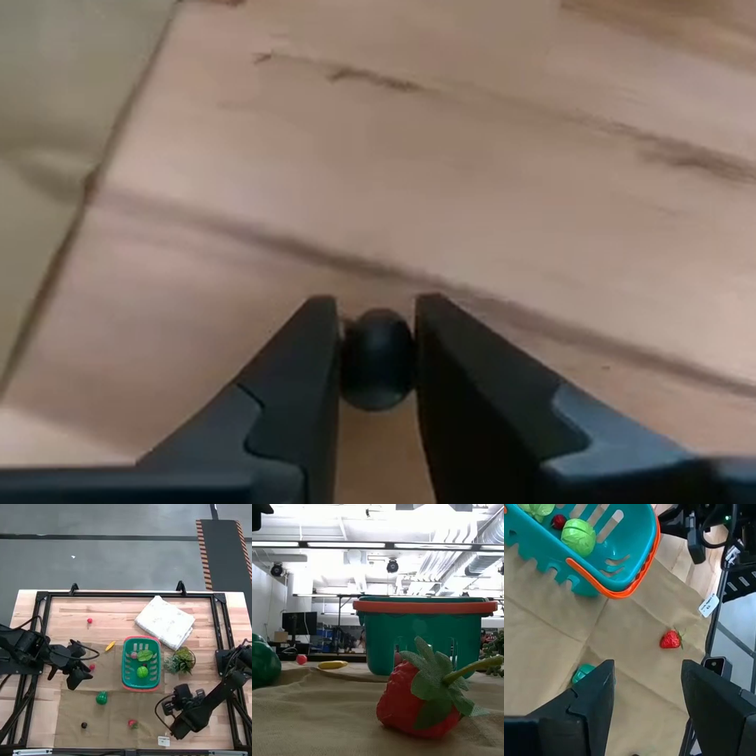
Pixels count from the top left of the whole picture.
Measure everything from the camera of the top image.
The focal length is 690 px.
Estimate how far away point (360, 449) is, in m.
0.115
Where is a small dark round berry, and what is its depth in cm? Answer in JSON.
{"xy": [373, 352], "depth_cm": 10.9}
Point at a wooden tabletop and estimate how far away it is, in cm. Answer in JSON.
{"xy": [645, 100], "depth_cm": 12.8}
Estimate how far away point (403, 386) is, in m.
0.110
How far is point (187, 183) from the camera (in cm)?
12.5
